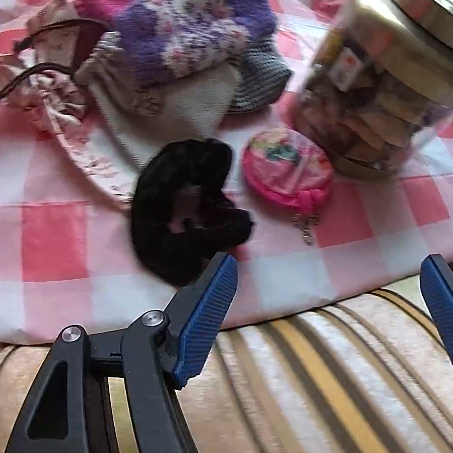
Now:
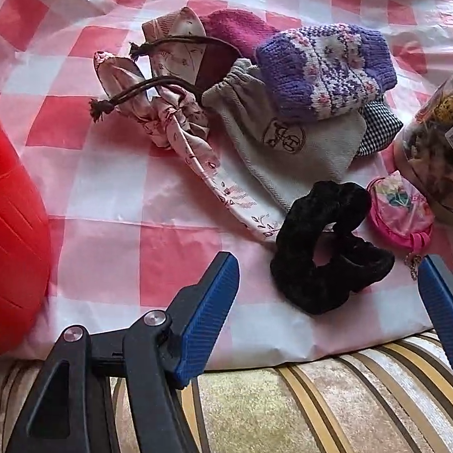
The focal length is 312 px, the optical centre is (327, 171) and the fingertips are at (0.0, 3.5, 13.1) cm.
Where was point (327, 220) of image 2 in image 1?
[174, 180]
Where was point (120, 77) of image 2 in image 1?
[7, 73]
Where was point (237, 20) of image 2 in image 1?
out of view
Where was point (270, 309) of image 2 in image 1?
[132, 280]
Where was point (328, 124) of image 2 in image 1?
[191, 81]
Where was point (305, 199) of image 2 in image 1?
[152, 161]
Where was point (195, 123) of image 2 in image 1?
[70, 102]
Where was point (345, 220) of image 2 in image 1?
[205, 180]
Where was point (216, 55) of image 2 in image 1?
[90, 34]
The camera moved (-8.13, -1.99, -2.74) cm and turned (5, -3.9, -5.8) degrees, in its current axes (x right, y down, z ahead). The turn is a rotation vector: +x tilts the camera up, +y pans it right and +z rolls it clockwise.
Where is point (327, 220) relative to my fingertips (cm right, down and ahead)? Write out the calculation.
In image 1: (174, 180)
Lens distortion: too large to triangulate
Depth: about 20.4 cm
Right of the camera = (x - centre x) * depth / focal length = (327 - 327) * 20.4 / 312 = 0.0 cm
Down from the camera = (y - centre y) * depth / focal length = (220 - 171) * 20.4 / 312 = 3.2 cm
From the fingertips = (right, down, depth) - fingertips = (0.0, 3.2, 20.4) - (0.0, 3.5, 13.1) = (0.0, -0.3, 7.3) cm
If I closed now, would that point be between the fingertips? no
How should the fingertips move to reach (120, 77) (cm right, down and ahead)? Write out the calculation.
In image 1: (7, 73)
Lens distortion: too large to triangulate
Depth: about 18.2 cm
Right of the camera: about -15.0 cm
Down from the camera: about -6.8 cm
From the fingertips = (right, down, depth) - fingertips = (-15.0, -6.8, 18.2) - (0.0, 3.5, 13.1) = (-15.0, -10.3, 5.1) cm
If I closed now, would that point be between the fingertips? no
